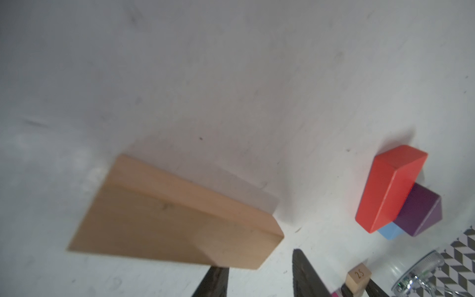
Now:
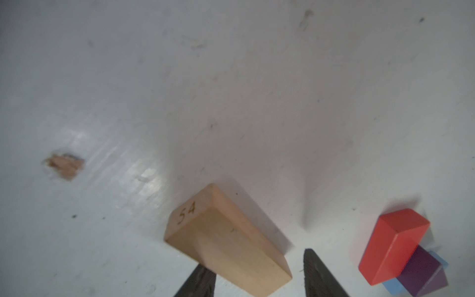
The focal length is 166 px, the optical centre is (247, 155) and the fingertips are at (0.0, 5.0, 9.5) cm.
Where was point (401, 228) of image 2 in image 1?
[399, 164]
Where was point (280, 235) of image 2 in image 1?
[263, 194]
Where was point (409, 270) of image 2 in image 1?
[406, 210]
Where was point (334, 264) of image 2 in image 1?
[330, 219]
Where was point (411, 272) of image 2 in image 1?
[408, 212]
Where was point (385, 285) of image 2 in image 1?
[382, 232]
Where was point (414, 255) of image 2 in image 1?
[411, 193]
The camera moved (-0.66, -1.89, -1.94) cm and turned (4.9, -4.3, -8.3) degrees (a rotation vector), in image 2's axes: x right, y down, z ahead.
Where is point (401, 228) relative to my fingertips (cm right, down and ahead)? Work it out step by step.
In image 1: (399, 164)
Lens distortion: small, but non-square pixels can throw off triangulation
Depth ≈ 11.4 cm
Right of the camera ≈ 10.6 cm
Down from the camera ≈ 4.7 cm
From the fingertips = (right, down, depth) - fingertips = (10.6, 4.7, 11.4) - (0.0, 5.0, 9.5) = (10.6, -0.3, 1.9) cm
Between the fingers? no
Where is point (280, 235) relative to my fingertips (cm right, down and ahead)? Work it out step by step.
In image 1: (263, 194)
Lens distortion: small, but non-square pixels can throw off triangulation
Depth ≈ 10.1 cm
Right of the camera ≈ 2.0 cm
Down from the camera ≈ 4.6 cm
From the fingertips = (right, down, depth) - fingertips = (2.0, 4.6, 10.1) - (0.0, 5.0, 9.5) = (2.0, -0.4, 0.6) cm
Between the fingers? maybe
